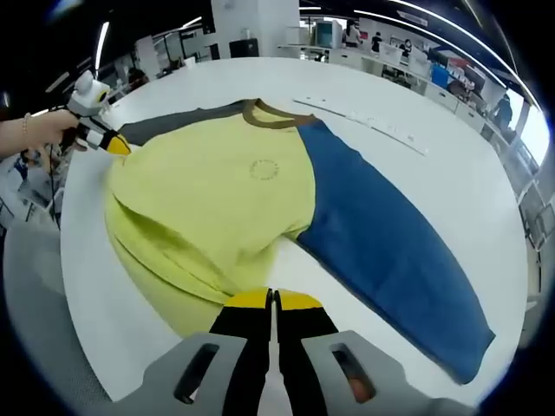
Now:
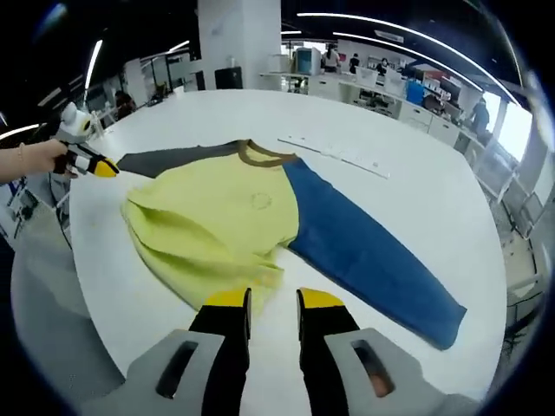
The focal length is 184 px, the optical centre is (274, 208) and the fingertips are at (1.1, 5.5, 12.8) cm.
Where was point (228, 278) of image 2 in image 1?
[214, 272]
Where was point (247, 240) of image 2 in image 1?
[244, 222]
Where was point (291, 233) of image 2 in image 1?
[305, 219]
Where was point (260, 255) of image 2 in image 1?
[253, 250]
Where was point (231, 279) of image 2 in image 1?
[217, 273]
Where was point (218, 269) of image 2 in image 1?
[203, 257]
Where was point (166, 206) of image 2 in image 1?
[150, 177]
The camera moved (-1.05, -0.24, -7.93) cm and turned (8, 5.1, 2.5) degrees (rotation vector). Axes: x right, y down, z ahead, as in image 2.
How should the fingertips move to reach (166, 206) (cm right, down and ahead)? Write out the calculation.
Match in image 1: (150, 177)
Lens distortion: too large to triangulate
Estimated depth ≈ 26.7 cm
Right of the camera ≈ -17.8 cm
Down from the camera ≈ -0.4 cm
From the fingertips = (right, down, depth) - fingertips = (-17.8, -0.4, 26.7) - (1.1, 5.5, 12.8) = (-18.9, -5.9, 13.9) cm
Between the fingers? no
